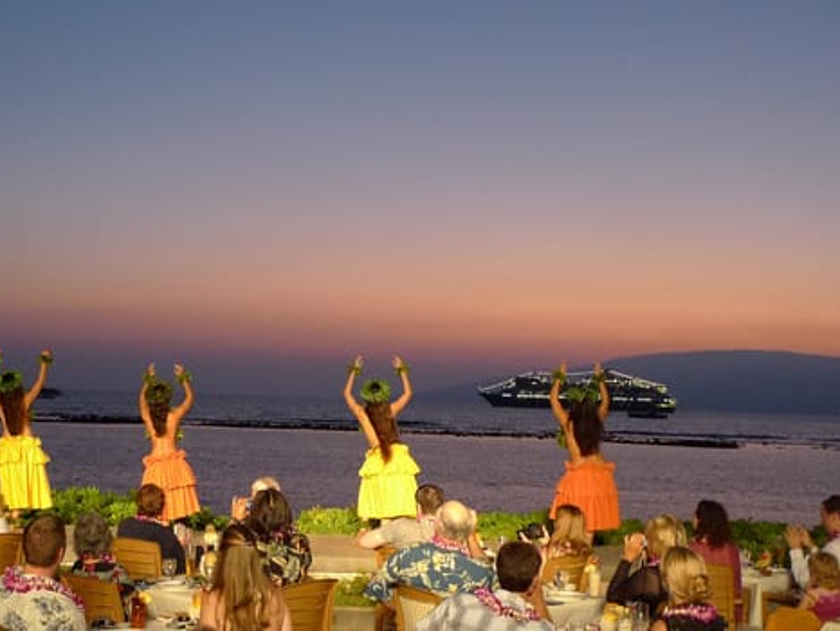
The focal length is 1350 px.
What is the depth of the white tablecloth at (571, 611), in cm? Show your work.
Edges: (546, 602), (604, 602)
Actual size ≈ 33.8 cm
Size in the image = 604 − 546 = 58 px
Depth = focal length × actual size / size in the image = 1350 × 33.8 / 58 = 786.7 cm
